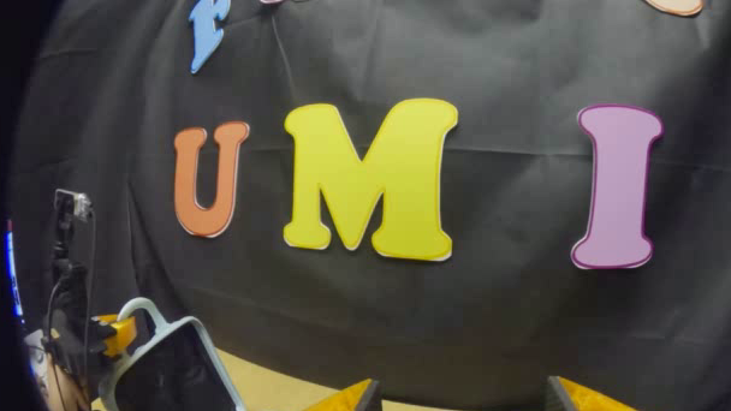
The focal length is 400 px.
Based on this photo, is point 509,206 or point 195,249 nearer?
point 509,206

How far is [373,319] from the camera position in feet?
2.47

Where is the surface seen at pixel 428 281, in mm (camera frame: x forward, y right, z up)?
(696, 114, -157)

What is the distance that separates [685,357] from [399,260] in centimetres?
62.4

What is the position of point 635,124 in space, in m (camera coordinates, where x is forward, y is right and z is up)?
(0.542, 0.443, 0.177)

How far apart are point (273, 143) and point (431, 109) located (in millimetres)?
343

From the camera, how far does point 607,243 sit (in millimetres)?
569

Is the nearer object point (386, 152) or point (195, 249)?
point (386, 152)

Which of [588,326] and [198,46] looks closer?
[588,326]

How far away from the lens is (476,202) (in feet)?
2.14

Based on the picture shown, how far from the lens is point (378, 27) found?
0.72m

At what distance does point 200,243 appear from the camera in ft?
3.07

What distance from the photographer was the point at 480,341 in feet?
2.19

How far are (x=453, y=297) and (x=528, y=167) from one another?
0.29 m

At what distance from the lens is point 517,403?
25.79 inches

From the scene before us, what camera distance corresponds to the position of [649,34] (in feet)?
1.72

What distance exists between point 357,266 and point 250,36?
66.5cm
